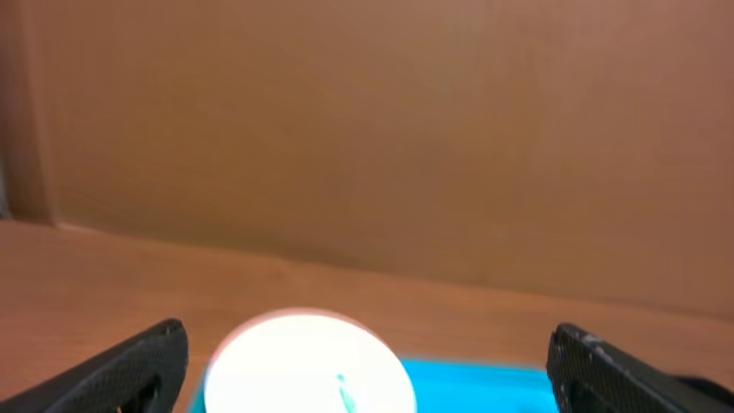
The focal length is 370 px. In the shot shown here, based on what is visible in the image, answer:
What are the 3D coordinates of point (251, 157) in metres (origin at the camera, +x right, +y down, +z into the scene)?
(-0.189, -0.081, 0.599)

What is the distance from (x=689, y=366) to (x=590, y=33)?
1.673 feet

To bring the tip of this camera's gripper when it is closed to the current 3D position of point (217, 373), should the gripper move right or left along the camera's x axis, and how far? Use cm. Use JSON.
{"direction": "left", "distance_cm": 13.5}

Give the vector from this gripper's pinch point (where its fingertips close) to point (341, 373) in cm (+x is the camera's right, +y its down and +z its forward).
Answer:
(-2.8, 13.8, 28.9)

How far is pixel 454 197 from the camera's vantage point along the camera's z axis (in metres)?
0.633

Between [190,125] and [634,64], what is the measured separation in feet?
2.274

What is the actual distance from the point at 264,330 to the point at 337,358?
0.083 meters

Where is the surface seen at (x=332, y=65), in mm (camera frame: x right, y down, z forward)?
(-55, -210, 550)

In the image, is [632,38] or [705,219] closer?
[632,38]

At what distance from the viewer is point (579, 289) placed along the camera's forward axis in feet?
2.371

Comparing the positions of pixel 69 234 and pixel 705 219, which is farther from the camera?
pixel 705 219

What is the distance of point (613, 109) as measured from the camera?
591 millimetres

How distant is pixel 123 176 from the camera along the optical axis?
2.006 feet

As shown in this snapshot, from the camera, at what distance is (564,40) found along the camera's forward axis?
547mm

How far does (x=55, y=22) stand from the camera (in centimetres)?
53.4

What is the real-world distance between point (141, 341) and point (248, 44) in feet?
1.796

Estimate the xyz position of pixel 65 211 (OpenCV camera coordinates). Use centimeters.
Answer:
(-52.5, 0.7, 63.8)

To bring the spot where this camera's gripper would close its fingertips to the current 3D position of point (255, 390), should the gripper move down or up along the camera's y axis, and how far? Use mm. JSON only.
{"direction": "down", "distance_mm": 137}

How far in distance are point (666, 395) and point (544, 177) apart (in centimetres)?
62.4

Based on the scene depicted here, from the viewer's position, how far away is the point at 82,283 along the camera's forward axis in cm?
46.0

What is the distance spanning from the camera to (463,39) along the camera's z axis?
53.9 cm

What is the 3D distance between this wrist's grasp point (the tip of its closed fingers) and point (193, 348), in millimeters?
370

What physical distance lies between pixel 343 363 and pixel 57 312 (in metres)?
0.320

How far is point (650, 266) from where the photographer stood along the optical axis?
0.712 m
